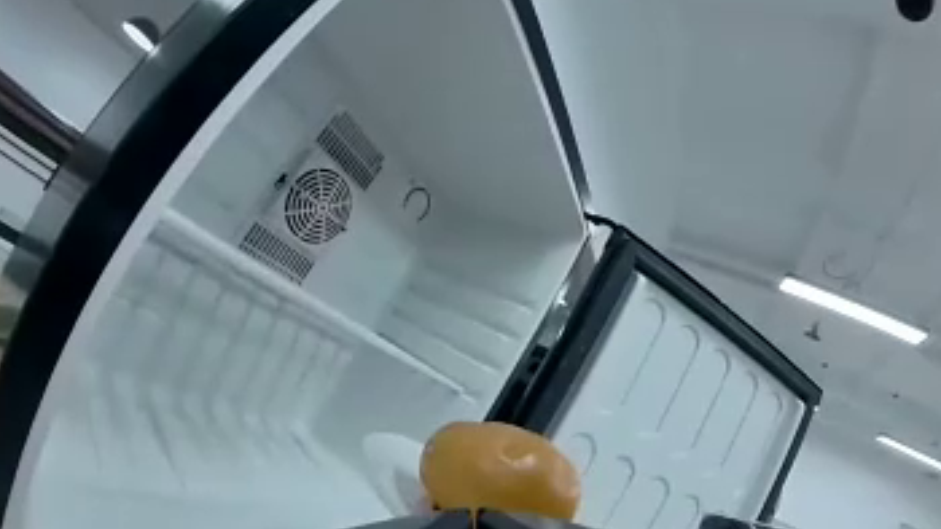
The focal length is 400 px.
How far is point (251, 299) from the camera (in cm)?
40.6
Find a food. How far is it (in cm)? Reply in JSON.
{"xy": [506, 468], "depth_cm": 21.2}
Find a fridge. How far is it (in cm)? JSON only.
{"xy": [321, 240], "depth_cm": 44.4}
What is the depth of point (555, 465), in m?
0.219
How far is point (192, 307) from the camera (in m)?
0.356
